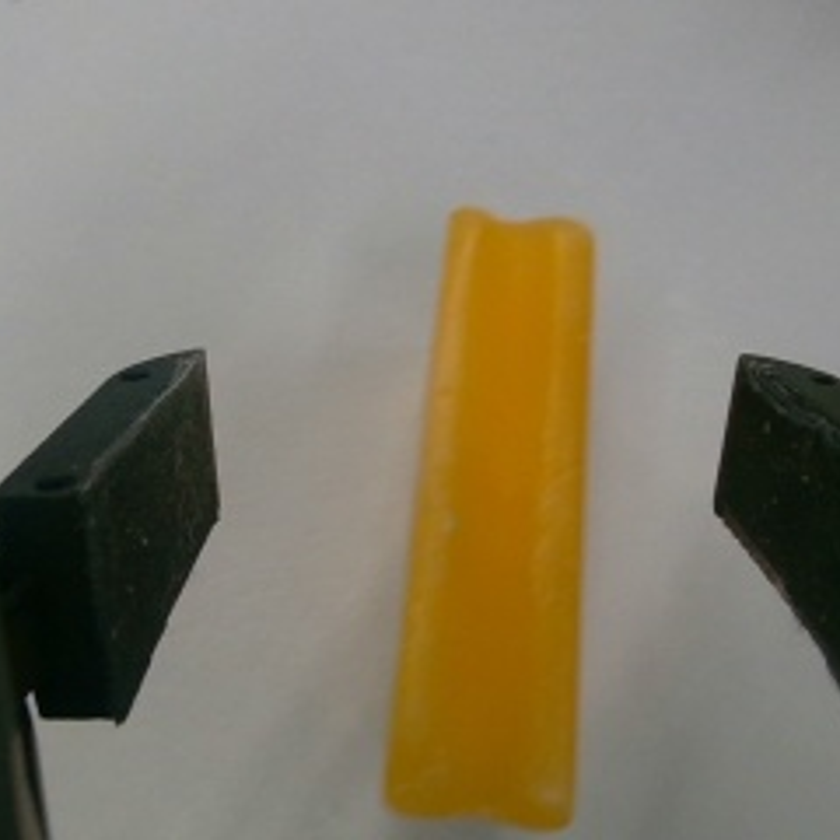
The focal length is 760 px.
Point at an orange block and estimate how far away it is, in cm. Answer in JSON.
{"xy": [488, 656], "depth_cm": 12.5}
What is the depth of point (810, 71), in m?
0.249
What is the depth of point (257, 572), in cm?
19.2
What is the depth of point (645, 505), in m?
0.202
